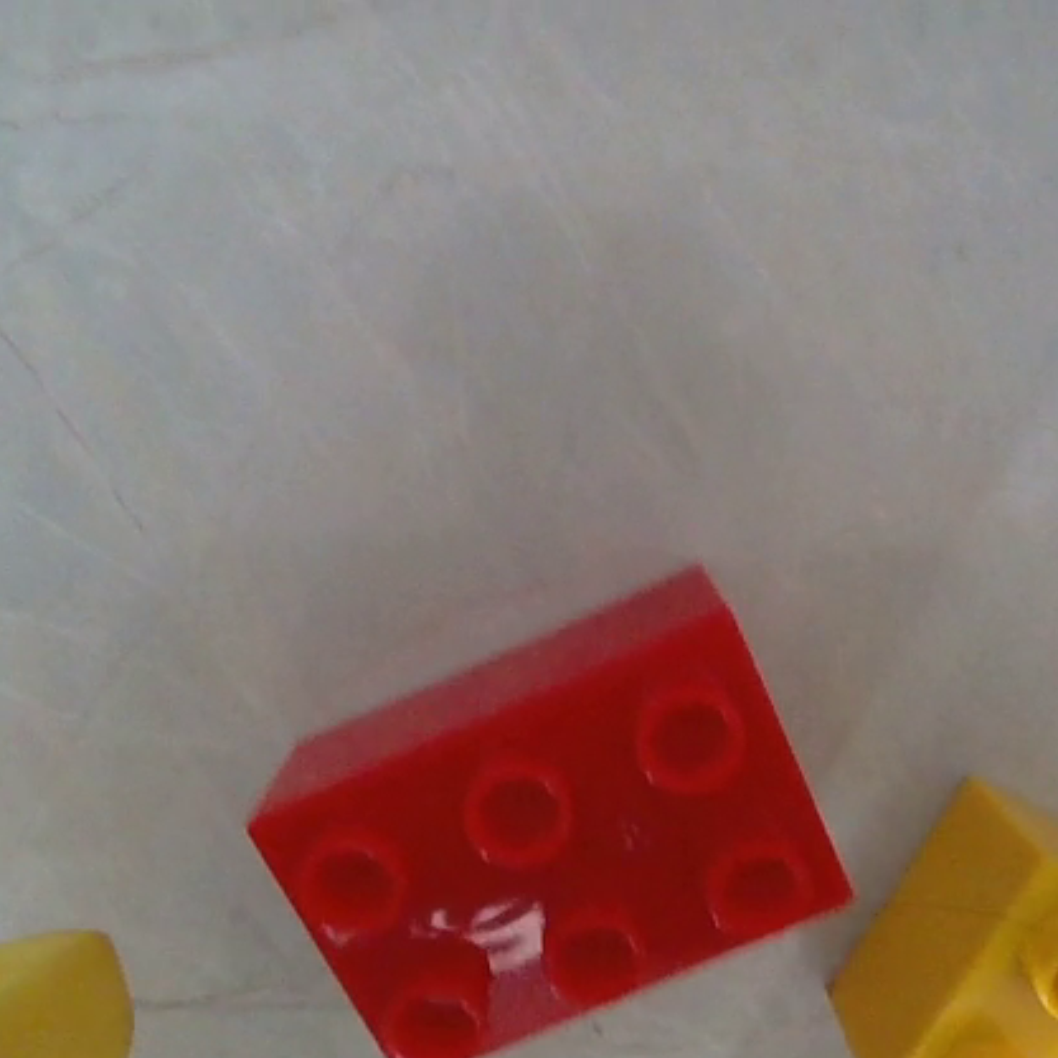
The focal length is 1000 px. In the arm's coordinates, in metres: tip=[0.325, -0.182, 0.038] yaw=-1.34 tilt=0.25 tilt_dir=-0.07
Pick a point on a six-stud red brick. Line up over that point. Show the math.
Six-stud red brick: pixel (559, 846)
Spot straight below the gripper: (615, 984)
Offset right in the picture: about -0.005 m
Offset up in the picture: about 0.014 m
Picture right, in the arm's axes = (cos(yaw), sin(yaw)) = (cos(-1.34), sin(-1.34)) = (0.229, -0.973)
Picture up, in the arm's axes = (-sin(yaw), cos(yaw)) = (0.973, 0.229)
Move = offset right * picture right + offset up * picture up = -0.005 * (0.229, -0.973) + 0.014 * (0.973, 0.229) = (0.012, 0.008) m
Target = tip + move = (0.325, -0.182) + (0.012, 0.008) = (0.337, -0.174) m
Distance to move = sqrt(0.012^2 + 0.008^2) = 0.014 m
Lined up before the move (within 0.02 m)? 0.014 < 0.02, so yes
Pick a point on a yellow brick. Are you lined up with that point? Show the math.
Yellow brick: pixel (965, 998)
Spot straight below the gripper: (615, 984)
Offset right in the picture: about 0.035 m
Offset up in the picture: about -0.004 m
Picture right, in the arm's axes = (cos(yaw), sin(yaw)) = (cos(-1.34), sin(-1.34)) = (0.229, -0.973)
Picture up, in the arm's axes = (-sin(yaw), cos(yaw)) = (0.973, 0.229)
Move = offset right * picture right + offset up * picture up = 0.035 * (0.229, -0.973) + (-0.004) * (0.973, 0.229) = (0.004, -0.035) m
Target = tip + move = (0.325, -0.182) + (0.004, -0.035) = (0.329, -0.217) m
Distance to move = sqrt(0.004^2 + (-0.035)^2) = 0.035 m
Lined up (within 0.02 m)? 0.035 >= 0.02, so no
